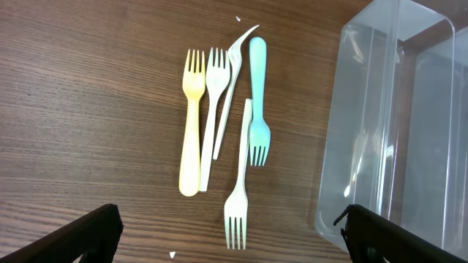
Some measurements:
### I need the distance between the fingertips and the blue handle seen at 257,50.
23.9 cm

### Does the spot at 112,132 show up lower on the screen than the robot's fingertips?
no

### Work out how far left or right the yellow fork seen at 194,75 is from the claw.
left: 4.5 cm

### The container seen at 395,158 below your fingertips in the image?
no

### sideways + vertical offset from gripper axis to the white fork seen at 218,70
left: 1.8 cm, then up: 1.7 cm

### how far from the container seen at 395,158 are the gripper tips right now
33.2 cm

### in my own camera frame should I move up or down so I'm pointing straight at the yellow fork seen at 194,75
up

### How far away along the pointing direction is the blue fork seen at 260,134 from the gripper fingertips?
17.5 cm

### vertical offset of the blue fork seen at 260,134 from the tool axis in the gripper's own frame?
down: 5.1 cm

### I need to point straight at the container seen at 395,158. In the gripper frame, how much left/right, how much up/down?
right: 23.0 cm, then down: 10.8 cm

